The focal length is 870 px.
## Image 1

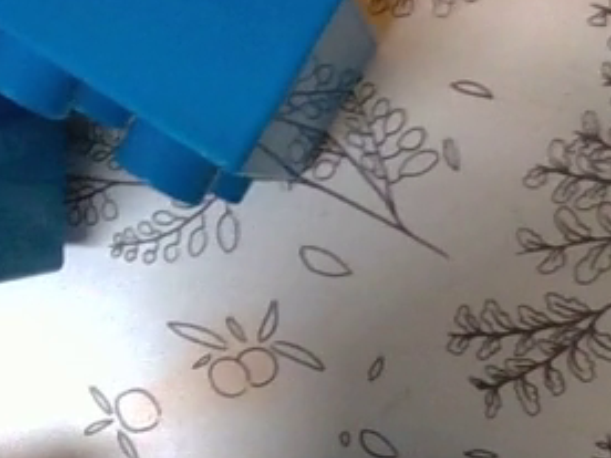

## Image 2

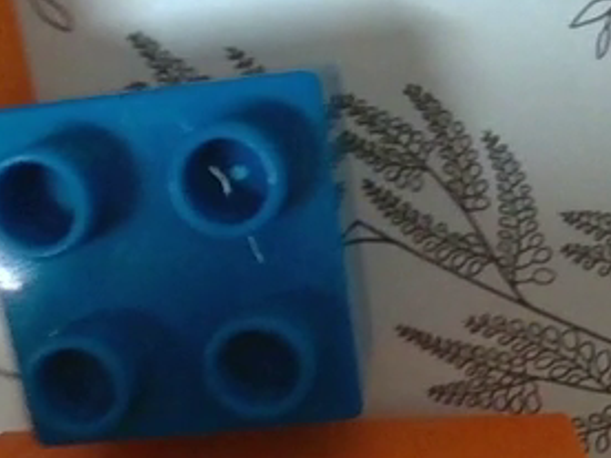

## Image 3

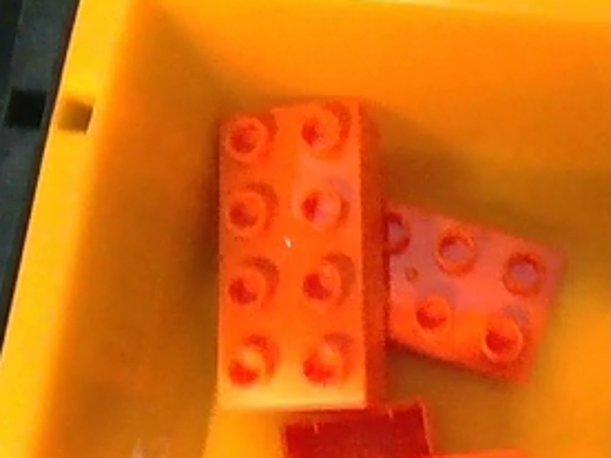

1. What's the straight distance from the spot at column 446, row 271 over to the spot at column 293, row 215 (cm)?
About 3.8cm apart.
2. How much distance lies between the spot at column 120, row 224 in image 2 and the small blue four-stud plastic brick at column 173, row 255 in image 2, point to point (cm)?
Estimated: 0.5cm.
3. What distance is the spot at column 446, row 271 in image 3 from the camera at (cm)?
Roughly 19.1cm.
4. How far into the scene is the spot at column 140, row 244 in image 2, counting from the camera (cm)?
The spot at column 140, row 244 in image 2 sits about 7.6cm away.
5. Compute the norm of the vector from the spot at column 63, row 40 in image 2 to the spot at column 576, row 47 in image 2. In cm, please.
It's about 5.3cm.
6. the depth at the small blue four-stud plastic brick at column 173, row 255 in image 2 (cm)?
Looks like 7.6cm.
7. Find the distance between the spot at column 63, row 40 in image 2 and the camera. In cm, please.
Approximately 9.3cm.
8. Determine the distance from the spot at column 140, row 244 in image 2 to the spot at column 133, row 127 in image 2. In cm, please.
roughly 1.0cm
